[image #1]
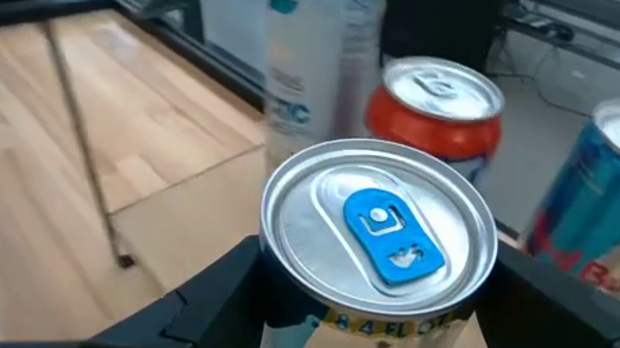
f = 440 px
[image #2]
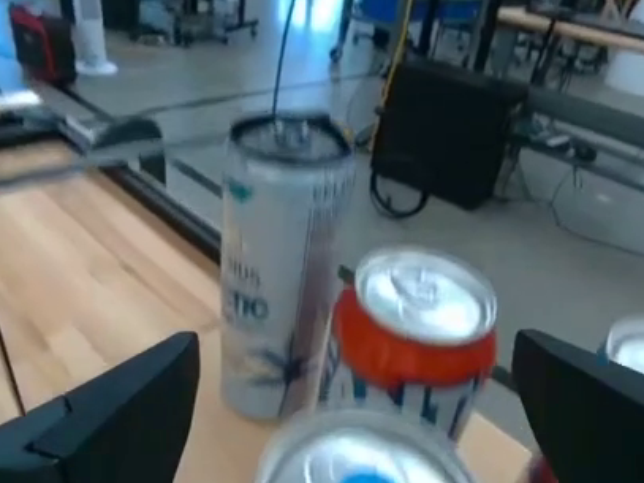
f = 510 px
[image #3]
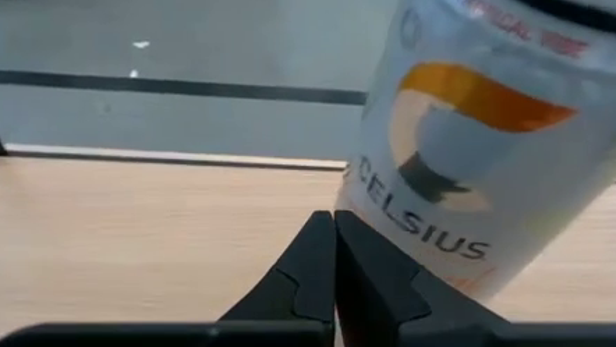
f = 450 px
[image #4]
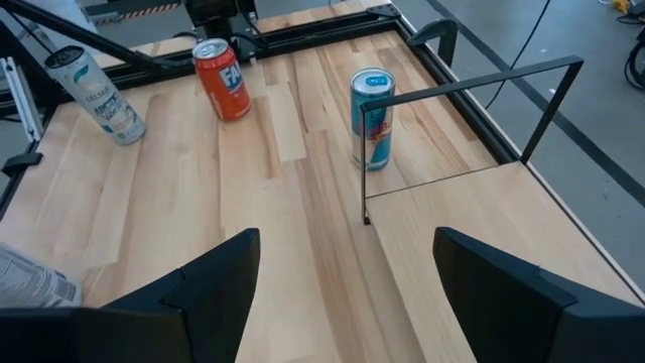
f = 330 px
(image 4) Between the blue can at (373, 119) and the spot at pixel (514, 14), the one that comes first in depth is the blue can at (373, 119).
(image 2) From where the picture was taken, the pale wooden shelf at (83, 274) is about 0.437 m away.
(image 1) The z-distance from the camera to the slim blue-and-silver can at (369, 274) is 0.086 m.
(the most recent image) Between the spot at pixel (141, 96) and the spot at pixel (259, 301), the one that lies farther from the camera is the spot at pixel (141, 96).
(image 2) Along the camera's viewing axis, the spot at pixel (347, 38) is 4.845 m out.
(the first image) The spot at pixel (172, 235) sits 0.276 m from the camera.
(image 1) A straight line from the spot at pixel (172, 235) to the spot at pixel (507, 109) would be 2.312 m long.
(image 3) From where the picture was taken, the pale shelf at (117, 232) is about 0.208 m away.
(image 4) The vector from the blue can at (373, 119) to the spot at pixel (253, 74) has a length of 0.357 m.
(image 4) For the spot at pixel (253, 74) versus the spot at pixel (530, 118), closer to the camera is the spot at pixel (253, 74).
